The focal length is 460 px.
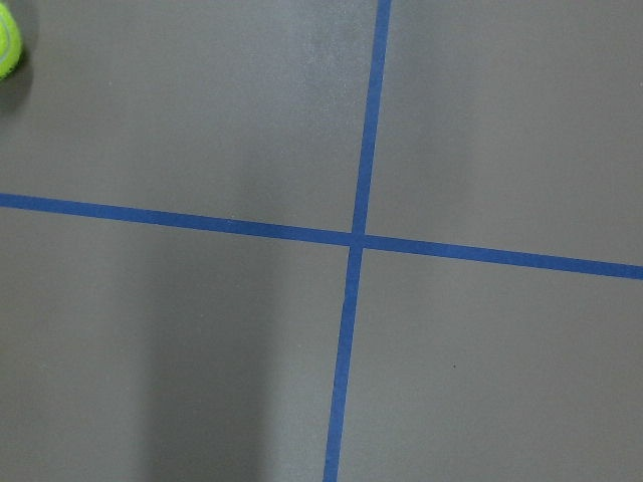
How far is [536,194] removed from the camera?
1.153ft

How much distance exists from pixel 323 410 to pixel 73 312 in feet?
0.650

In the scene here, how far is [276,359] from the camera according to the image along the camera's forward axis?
1.129 ft

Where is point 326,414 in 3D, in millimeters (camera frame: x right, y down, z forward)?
(3, 130, 343)

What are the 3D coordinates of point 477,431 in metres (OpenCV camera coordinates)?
(0.116, 0.143, 0.344)

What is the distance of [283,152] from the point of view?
1.149 ft

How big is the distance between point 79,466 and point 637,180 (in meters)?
0.470

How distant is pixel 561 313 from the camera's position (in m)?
0.348

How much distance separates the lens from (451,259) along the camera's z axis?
34.9 cm

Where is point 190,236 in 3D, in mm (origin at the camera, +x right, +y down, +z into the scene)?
(-98, -2, 347)

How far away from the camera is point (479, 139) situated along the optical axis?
35.2 centimetres

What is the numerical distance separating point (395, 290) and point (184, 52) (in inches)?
9.48

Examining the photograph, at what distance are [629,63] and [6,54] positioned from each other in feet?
1.490

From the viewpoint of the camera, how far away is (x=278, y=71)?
352 mm

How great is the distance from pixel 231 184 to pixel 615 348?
314mm

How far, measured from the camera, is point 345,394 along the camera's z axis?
0.344m

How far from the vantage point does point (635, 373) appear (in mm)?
347

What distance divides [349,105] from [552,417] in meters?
0.279
